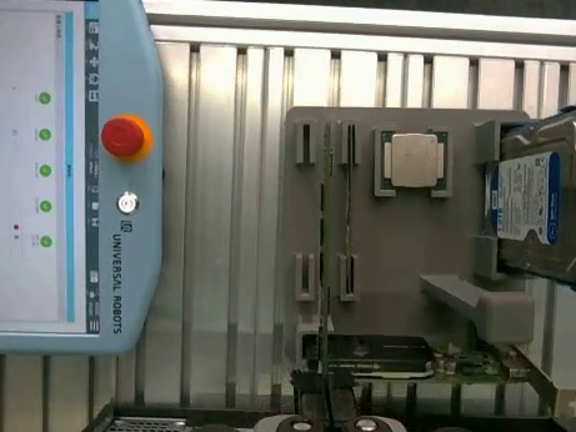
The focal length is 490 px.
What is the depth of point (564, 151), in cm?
29.7
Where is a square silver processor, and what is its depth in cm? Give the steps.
Position in the image: (412, 155)
Edges: (384, 161), (444, 161)
Apparent size = 444 - 384 = 60 px
Physical size ≈ 5.0 cm
Depth = focal length × physical size / apparent size = 490 × 5.0 / 60 = 40.8 cm
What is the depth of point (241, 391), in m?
0.43
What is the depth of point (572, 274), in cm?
28.8
